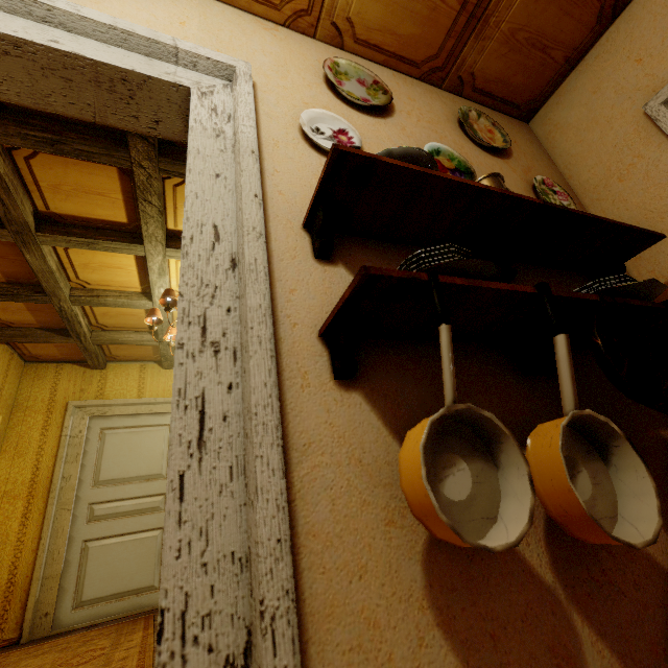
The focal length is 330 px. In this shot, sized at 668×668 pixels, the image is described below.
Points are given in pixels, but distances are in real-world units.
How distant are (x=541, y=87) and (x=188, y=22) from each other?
84.3 inches

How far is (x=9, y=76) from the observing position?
3.57ft

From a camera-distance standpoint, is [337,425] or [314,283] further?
[314,283]

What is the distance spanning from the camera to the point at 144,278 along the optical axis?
3.23 m

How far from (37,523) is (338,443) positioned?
4636 millimetres

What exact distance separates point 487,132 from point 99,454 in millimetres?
5144

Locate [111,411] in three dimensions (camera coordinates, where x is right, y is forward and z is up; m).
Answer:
(-2.89, 4.33, -1.01)

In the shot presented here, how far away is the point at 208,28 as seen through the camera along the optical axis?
144 cm

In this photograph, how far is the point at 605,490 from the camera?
0.80 metres

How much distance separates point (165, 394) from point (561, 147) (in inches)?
197

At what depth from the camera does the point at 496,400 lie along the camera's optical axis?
1.02 metres

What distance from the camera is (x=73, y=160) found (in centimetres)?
214

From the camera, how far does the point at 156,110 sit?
1.24 metres

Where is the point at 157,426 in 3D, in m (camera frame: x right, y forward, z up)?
(-2.39, 4.51, -1.25)

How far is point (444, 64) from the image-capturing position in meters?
1.98

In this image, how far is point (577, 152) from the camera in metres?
2.08

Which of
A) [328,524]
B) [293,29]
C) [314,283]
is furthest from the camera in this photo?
[293,29]

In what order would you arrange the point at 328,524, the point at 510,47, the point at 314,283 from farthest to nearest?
the point at 510,47 > the point at 314,283 > the point at 328,524

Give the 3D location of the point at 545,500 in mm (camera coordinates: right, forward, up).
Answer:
(454, 717, -358)

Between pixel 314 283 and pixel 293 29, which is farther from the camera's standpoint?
pixel 293 29

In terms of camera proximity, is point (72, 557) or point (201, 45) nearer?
point (201, 45)

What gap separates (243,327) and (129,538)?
4.43 meters

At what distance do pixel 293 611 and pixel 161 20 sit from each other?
1989 mm
